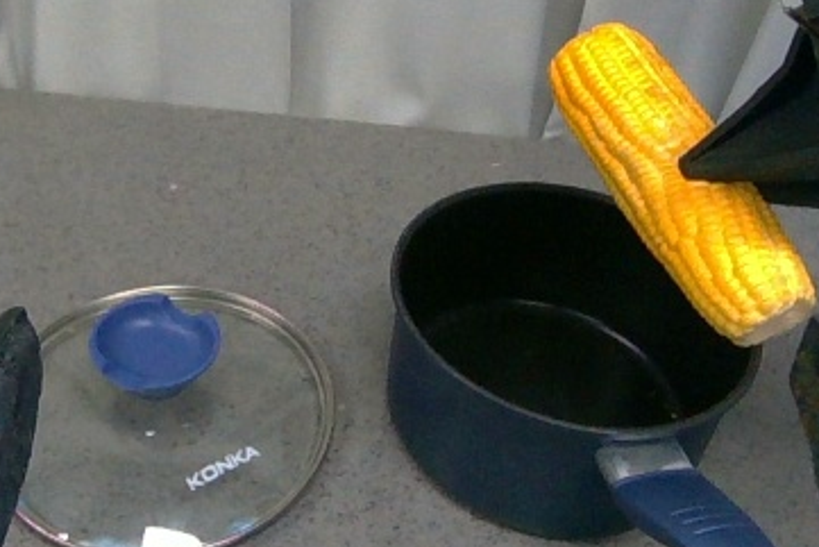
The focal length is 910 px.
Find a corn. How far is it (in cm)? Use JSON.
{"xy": [631, 112], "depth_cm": 34.9}
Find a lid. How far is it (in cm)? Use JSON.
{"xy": [182, 430], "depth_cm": 45.1}
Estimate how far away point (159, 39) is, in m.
0.689
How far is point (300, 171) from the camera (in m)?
0.652
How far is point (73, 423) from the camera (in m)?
0.449
